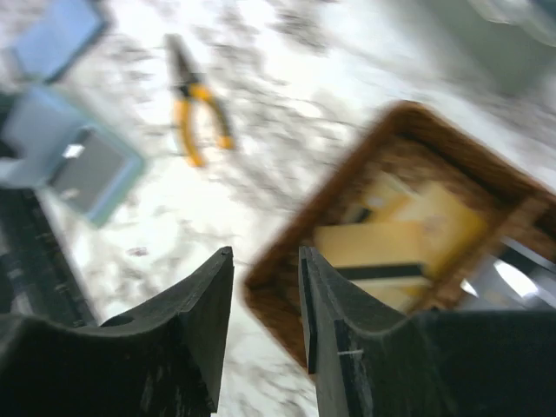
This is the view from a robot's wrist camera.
1. What's the 3D distance the spot at 530,280 to the spot at 486,59? [centimeters] Round it. Write numbers in words.
eighteen centimetres
2. What's the 3D distance the spot at 14,148 to the spot at 35,298? [centimeters] Round it. Write numbers in words.
twenty-one centimetres
3. What's the 3D distance the spot at 230,266 to the spot at 297,27? [centimeters] Round it. Write numbers in words.
thirty centimetres
